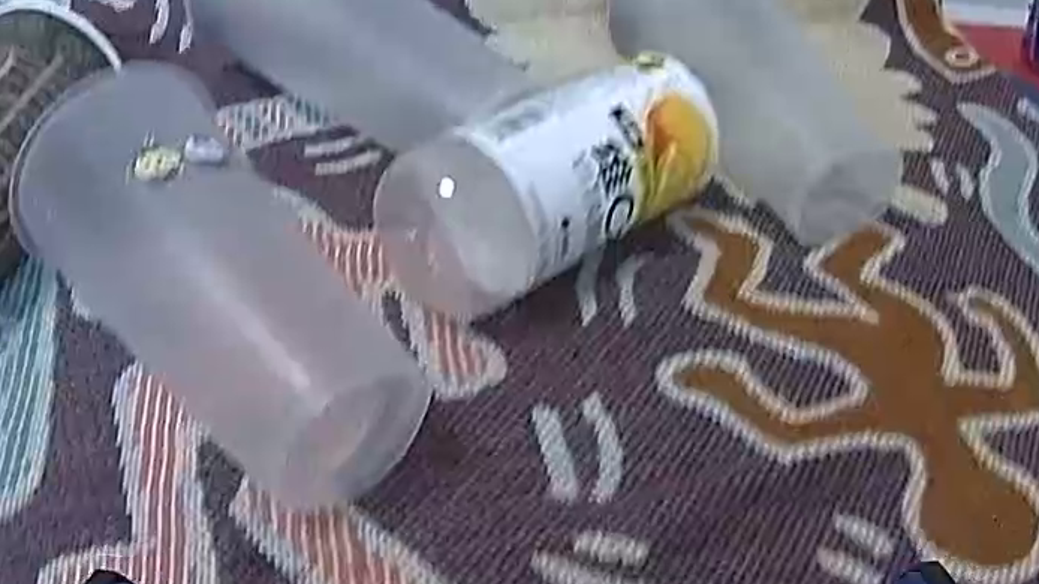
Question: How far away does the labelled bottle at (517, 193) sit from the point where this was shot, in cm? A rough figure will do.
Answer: 30 cm

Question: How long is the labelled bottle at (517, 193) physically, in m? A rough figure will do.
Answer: 0.14 m

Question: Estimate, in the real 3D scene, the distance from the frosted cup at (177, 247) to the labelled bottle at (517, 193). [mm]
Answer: 111 mm

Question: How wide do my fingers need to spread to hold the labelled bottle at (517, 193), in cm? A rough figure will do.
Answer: 6 cm

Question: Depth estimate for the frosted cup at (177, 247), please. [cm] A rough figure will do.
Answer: 26 cm

